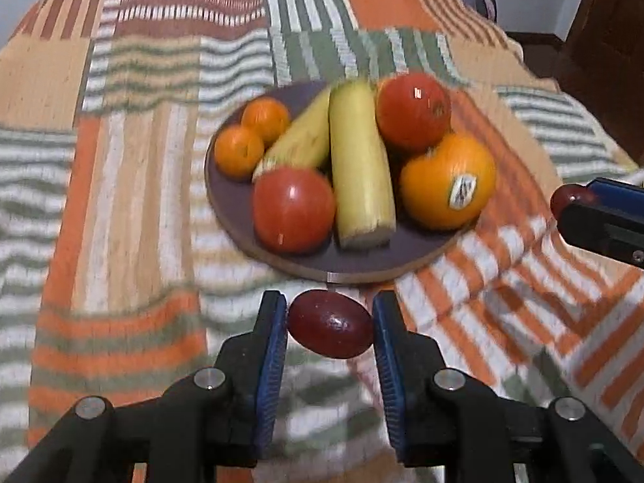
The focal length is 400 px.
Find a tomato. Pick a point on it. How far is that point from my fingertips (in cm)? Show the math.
Where the fingertips would meet: at (331, 305), depth ≈ 13.1 cm
Tomato: at (292, 203), depth ≈ 21.6 cm
Forward = object depth − fingertip depth = 21.6 − 13.1 = 8.5 cm
Right of the fingertips ≈ -2.1 cm
Down from the fingertips ≈ -3.4 cm
Total distance = √(forward² + right² + down²) = √(8.5² + (-2.1)² + (-3.4)²) = 9.4 cm
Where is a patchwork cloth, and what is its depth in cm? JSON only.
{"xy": [54, 259], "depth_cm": 22.0}
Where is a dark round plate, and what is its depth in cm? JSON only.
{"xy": [412, 247], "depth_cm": 24.2}
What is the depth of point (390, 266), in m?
0.229
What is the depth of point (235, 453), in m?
0.065
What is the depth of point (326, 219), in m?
0.225
